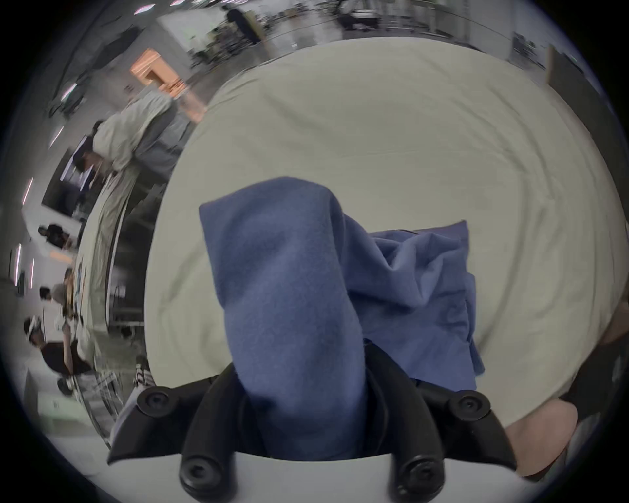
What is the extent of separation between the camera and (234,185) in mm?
284

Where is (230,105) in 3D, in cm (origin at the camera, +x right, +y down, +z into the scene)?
(-25.8, -45.1, 41.8)

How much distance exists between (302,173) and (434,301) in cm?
22.4

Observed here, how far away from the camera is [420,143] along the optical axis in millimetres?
201

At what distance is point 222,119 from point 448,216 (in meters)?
0.588

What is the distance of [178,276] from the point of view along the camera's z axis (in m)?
0.271

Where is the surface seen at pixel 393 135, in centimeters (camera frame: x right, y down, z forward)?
(11.3, -16.7, 21.6)

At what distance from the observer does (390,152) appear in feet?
0.693

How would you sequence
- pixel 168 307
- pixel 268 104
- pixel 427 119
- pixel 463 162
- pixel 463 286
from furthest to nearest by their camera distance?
pixel 268 104
pixel 168 307
pixel 427 119
pixel 463 162
pixel 463 286

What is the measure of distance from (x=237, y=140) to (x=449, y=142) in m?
0.393

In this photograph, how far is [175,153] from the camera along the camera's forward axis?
0.897m

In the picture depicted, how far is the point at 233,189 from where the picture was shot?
282mm

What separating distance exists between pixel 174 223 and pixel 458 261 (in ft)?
1.570

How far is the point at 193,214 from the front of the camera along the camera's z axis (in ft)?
0.992

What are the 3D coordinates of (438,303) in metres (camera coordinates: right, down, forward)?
(0.121, 0.049, 0.152)

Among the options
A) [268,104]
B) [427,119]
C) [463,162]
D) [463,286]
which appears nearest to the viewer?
[463,286]

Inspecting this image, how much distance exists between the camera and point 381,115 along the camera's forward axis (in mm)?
232

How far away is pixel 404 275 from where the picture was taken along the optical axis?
141 millimetres

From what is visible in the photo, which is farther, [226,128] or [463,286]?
[226,128]

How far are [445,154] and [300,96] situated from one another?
12.56 inches

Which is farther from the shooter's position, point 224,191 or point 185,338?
point 224,191

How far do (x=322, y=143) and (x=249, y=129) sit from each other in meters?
0.201
